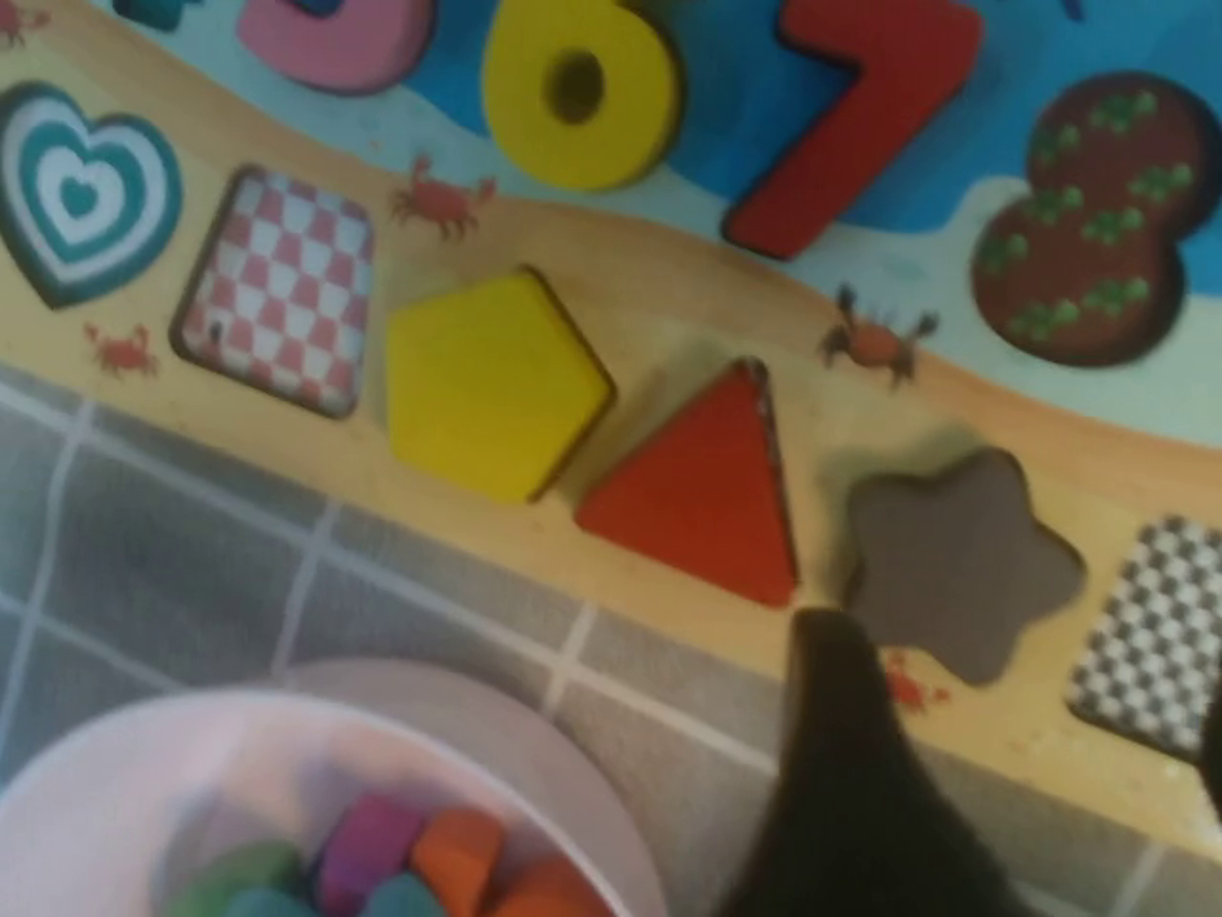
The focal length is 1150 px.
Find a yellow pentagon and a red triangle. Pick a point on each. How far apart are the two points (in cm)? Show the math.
Yellow pentagon: pixel (493, 383), depth ~ 18.6 cm
Red triangle: pixel (701, 486), depth ~ 18.3 cm
Difference in the image plane ~ 3.7 cm
Depth difference = 18.6 - 18.3 = 0.3 cm
Straight-line distance = sqrt(difference in the image plane**2 + depth difference**2) = sqrt(3.7**2 + 0.3**2) = 3.7 cm
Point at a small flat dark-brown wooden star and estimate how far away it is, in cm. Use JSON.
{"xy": [967, 556], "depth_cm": 17.5}
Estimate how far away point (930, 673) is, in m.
0.18
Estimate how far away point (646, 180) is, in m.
0.18
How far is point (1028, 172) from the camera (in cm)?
17.1
